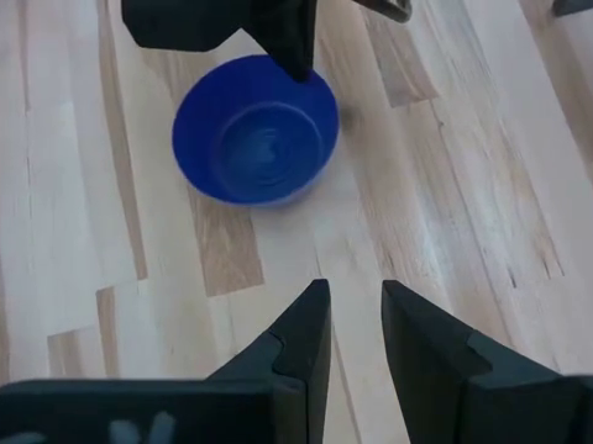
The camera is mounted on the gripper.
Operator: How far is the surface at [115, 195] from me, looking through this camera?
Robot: 13.2 inches
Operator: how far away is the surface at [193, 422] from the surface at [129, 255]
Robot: 12.3 inches
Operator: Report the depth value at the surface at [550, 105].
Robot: 12.2 inches
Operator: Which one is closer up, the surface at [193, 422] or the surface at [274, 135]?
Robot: the surface at [193, 422]
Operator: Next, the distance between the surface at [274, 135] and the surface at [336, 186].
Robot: 2.5 inches
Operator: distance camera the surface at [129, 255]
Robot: 12.8 inches
